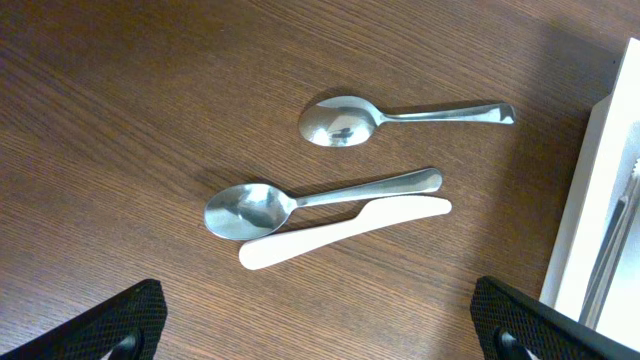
estimated depth of pixel 180,305 ... 24.5 cm.
pixel 604,124 range from camera ... 23.8 cm.
depth to the white plastic knife at 340,230 ... 26.0 cm.
